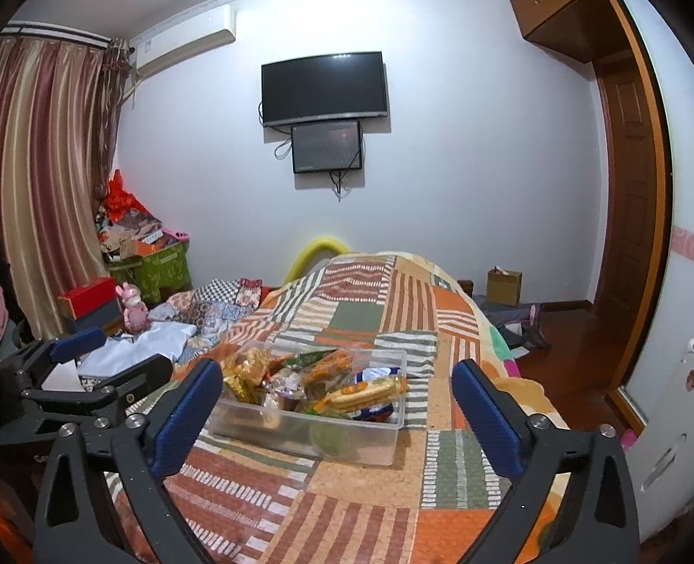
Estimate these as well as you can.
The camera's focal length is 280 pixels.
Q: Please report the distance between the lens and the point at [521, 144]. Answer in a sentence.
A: The point at [521, 144] lies at roughly 1.39m from the camera.
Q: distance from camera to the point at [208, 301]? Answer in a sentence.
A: The camera's distance to the point at [208, 301] comes out to 1.08m.
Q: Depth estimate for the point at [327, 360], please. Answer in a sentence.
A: The range from the camera to the point at [327, 360] is 0.34m.
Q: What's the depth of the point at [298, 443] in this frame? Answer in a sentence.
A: The point at [298, 443] sits 0.28m from the camera.
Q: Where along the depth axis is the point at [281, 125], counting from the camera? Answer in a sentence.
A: The distance between the lens and the point at [281, 125] is 1.44m.
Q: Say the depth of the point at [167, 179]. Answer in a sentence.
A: The distance between the lens and the point at [167, 179] is 1.59m.
